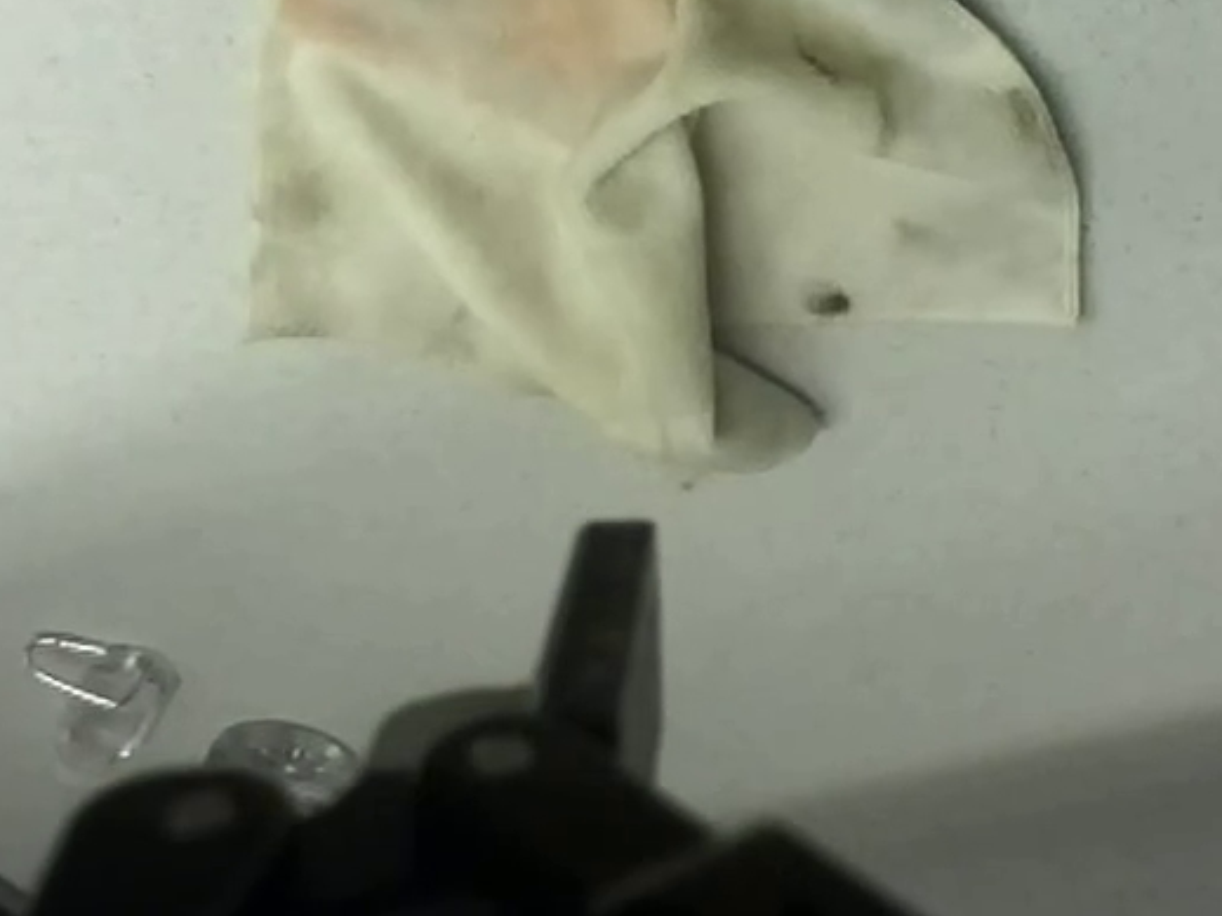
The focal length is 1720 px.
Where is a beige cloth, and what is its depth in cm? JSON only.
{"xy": [653, 125], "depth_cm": 49.3}
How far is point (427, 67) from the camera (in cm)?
53.3
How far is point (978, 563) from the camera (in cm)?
67.0
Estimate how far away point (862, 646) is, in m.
0.713
